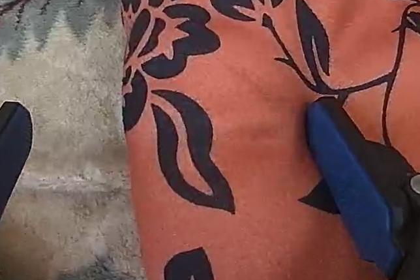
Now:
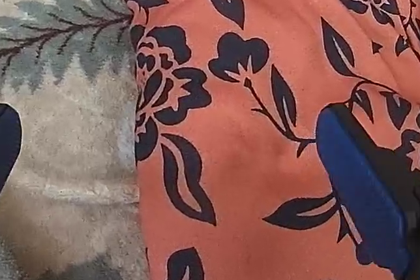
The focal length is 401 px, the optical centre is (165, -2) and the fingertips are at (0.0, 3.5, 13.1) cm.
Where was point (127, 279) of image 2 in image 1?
out of view
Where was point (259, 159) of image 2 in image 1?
[289, 120]
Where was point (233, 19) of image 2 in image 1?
out of view
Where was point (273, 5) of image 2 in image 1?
out of view
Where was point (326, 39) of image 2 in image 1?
out of view
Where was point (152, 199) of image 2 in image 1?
[143, 182]
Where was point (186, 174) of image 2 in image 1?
[189, 144]
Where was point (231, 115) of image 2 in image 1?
[247, 64]
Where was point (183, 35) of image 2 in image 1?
out of view
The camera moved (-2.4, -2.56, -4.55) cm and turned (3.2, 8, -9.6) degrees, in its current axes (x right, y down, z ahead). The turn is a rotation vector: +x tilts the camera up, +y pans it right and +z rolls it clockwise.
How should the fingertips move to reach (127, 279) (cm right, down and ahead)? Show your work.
In image 1: out of view, so can't triangulate
Estimated depth ≈ 14.6 cm
Right of the camera ≈ -1.7 cm
Down from the camera ≈ 12.5 cm
Offset = (right, down, depth) - fingertips = (-1.7, 12.5, 14.6) - (0.0, 3.5, 13.1) = (-1.7, 9.0, 1.5) cm
Between the fingers? no
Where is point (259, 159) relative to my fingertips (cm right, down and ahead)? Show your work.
In image 1: (289, 120)
Lens distortion: too large to triangulate
Estimated depth ≈ 14.4 cm
Right of the camera ≈ 3.7 cm
Down from the camera ≈ 6.3 cm
Offset = (right, down, depth) - fingertips = (3.7, 6.3, 14.4) - (0.0, 3.5, 13.1) = (3.7, 2.8, 1.3) cm
Between the fingers? no
